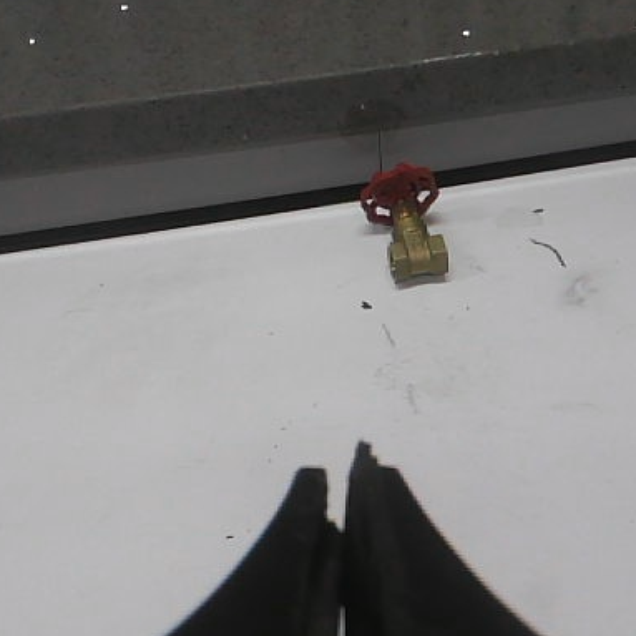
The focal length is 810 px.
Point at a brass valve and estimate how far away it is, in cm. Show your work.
Pixel: (407, 190)
Edges: (394, 168), (413, 277)
Size in the image = sqrt((413 - 394)^2 + (277 - 168)^2) = 111 px
Real size: about 7.2 cm
Depth = focal length * real size / size in the image = 810 * 7.2 / 111 = 52.5 cm
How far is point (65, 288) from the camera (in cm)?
52.3
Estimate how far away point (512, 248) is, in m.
0.52
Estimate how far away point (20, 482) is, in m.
0.41
